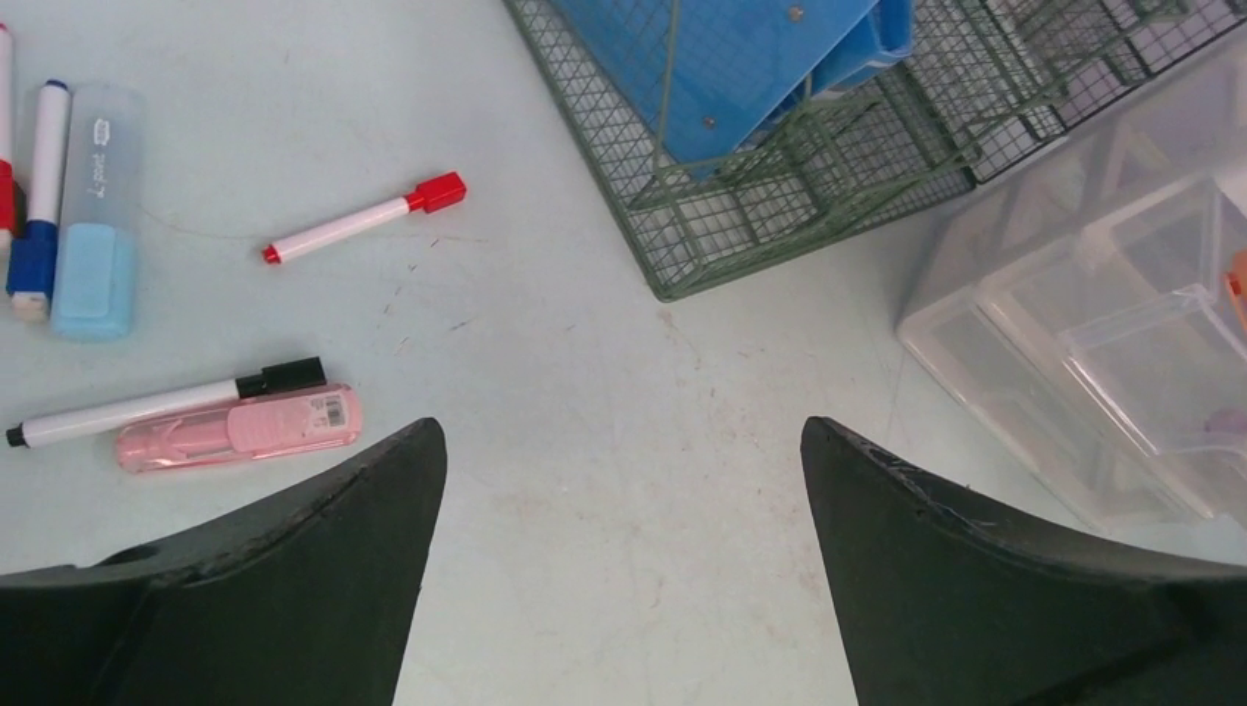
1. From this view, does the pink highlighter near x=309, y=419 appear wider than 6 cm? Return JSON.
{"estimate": false}
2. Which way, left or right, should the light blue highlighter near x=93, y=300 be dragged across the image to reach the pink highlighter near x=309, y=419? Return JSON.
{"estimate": "right"}
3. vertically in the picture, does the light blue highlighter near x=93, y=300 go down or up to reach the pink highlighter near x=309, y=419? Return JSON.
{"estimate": "down"}
